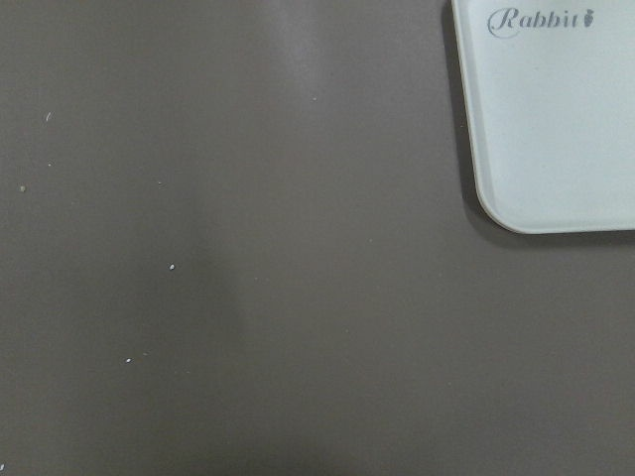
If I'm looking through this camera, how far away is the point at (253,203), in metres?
Its depth is about 0.320 metres.
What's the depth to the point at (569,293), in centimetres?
31.4 centimetres, roughly.
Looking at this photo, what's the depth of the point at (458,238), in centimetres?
Depth: 32.0 centimetres.
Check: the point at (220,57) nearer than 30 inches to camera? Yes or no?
Yes
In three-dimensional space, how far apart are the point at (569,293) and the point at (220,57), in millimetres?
Roughly 301 millimetres in a straight line.
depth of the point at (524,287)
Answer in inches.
Roughly 12.4 inches from the viewpoint.
